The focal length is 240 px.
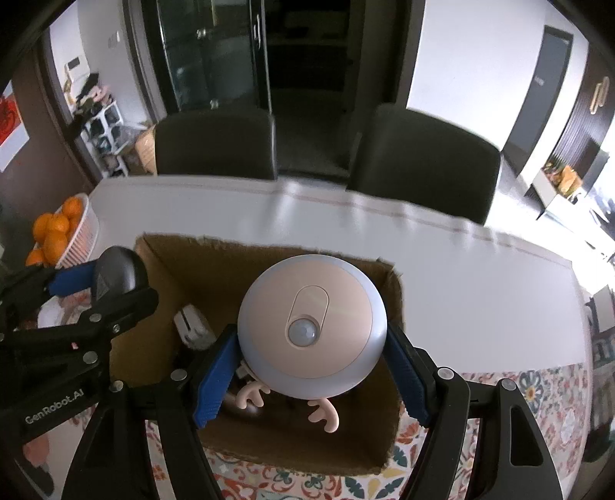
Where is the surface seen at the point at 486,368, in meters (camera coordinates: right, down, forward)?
(0.261, 0.154, 0.255)

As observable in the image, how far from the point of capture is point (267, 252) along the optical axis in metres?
0.177

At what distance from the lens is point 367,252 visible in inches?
14.17

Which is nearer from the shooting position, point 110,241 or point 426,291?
point 426,291

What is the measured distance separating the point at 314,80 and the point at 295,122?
995 mm

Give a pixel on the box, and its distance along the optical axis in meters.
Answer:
(162, 250), 0.198 meters

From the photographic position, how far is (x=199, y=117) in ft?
1.381

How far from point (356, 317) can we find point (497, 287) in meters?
0.385

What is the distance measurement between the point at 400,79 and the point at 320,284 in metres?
1.141

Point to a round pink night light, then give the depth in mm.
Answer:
[311,331], 95 mm

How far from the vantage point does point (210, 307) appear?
0.962 feet

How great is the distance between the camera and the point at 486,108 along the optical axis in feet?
2.362

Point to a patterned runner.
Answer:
(538, 392)

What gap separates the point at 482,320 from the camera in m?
0.294

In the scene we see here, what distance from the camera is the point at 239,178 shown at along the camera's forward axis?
0.451m

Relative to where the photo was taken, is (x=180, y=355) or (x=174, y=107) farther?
(x=174, y=107)

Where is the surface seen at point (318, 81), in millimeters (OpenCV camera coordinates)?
(96, -2227, 2246)

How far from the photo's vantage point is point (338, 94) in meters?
2.366

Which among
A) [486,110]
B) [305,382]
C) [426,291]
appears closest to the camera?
[305,382]

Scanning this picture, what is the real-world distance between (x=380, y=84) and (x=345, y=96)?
0.758 feet
